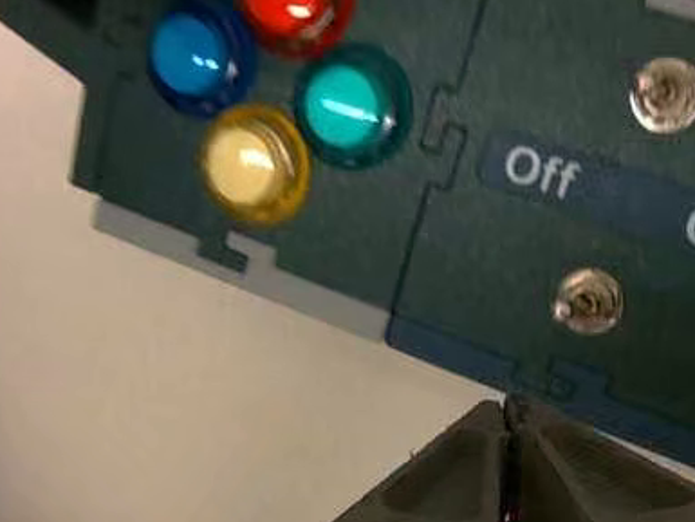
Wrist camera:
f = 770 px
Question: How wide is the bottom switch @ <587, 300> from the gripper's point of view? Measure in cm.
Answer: 1.7 centimetres

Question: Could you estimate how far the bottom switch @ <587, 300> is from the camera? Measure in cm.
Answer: 19.8 centimetres

